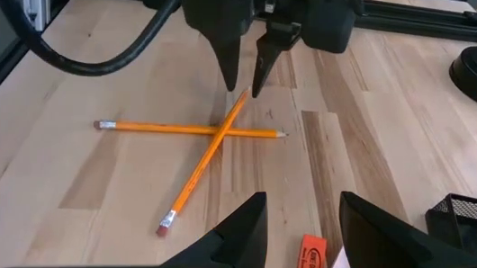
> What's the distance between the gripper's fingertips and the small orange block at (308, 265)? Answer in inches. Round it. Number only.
5
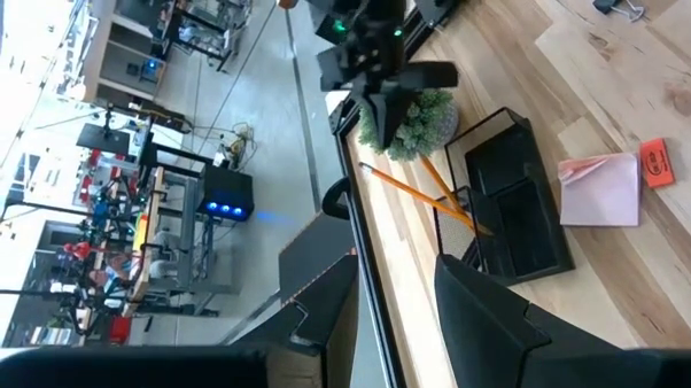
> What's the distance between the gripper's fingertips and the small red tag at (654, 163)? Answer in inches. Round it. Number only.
15
